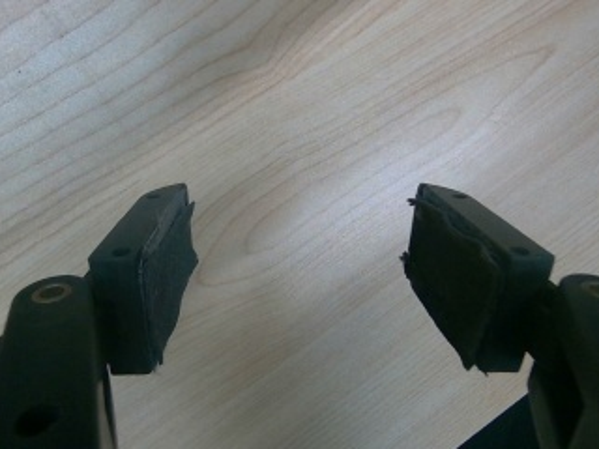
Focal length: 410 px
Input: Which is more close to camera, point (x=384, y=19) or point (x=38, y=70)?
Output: point (x=38, y=70)
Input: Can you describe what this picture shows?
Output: Two dark gripper fingers are held open over a bare, pale wood-grain surface.
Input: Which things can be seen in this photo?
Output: Two dark gripper fingers with padded tips, a pale wood-grain surface, and a dark area at the bottom right.
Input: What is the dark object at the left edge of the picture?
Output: A gripper finger
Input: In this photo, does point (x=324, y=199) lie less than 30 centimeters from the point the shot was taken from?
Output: yes
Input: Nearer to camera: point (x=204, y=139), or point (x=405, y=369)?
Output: point (x=204, y=139)
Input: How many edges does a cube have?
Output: A cube has twelve edges.
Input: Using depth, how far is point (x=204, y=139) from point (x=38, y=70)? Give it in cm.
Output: 6.2
